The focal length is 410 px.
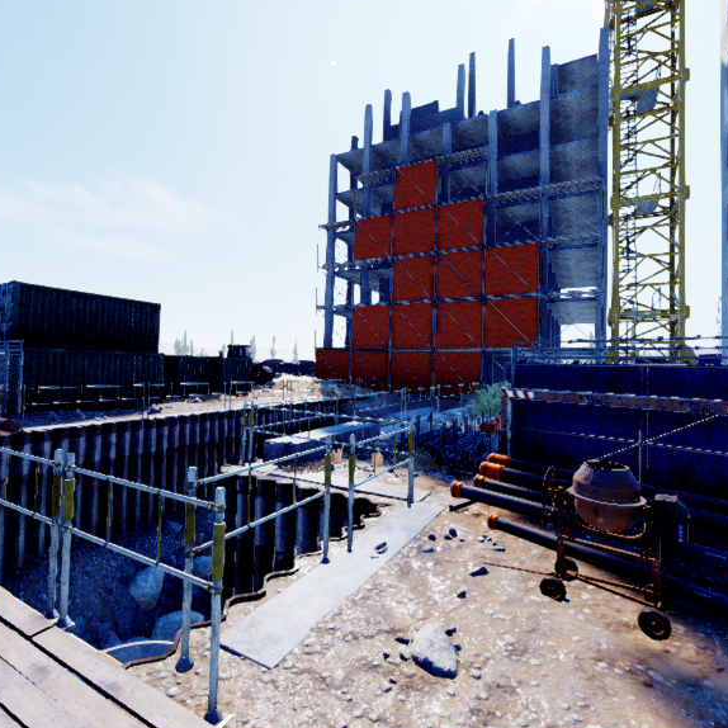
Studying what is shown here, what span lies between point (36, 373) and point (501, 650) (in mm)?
18449

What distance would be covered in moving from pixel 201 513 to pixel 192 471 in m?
16.1

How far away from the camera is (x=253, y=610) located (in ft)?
12.5

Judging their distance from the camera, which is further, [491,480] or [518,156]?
[518,156]

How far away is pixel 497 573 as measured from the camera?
4389 mm

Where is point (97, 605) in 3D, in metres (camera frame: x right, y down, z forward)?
(-8.09, 7.32, 12.64)

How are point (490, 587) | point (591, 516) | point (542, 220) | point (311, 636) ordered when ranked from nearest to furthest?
point (311, 636)
point (591, 516)
point (490, 587)
point (542, 220)

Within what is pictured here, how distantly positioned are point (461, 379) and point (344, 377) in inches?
429

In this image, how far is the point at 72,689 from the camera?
2786 mm

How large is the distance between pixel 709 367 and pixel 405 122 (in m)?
38.9

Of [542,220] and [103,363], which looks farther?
[542,220]

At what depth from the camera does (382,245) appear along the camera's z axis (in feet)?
117

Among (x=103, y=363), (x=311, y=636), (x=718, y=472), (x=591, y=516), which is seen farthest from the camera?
(x=103, y=363)

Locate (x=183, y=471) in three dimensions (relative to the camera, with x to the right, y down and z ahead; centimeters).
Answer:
(-744, 440, 1697)

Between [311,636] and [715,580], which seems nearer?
[311,636]

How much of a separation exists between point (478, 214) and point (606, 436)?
28.9 m

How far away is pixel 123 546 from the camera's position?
1449cm

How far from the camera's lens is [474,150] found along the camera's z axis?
31.8 meters

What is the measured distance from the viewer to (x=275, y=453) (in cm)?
889

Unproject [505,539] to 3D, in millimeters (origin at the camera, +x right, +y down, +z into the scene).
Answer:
(1847, 2279, 5323)

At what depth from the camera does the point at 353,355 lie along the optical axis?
122 feet

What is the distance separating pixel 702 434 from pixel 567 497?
2.85 m

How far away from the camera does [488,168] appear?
109 feet
